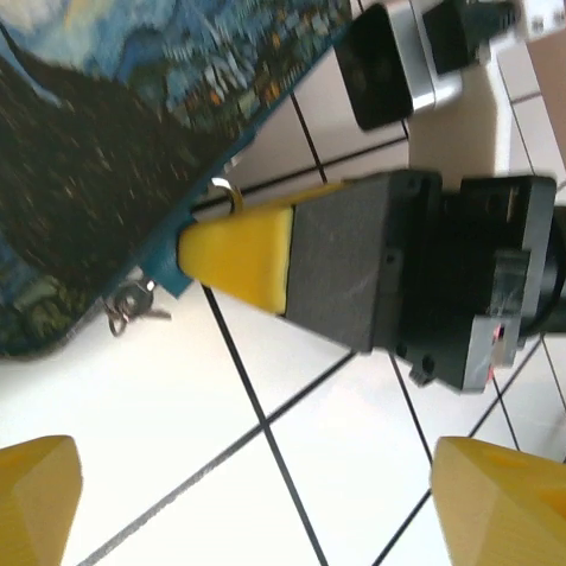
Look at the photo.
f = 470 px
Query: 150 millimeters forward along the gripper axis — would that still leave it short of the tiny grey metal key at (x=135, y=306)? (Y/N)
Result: N.
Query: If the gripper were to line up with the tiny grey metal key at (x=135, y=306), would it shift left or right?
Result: Left.
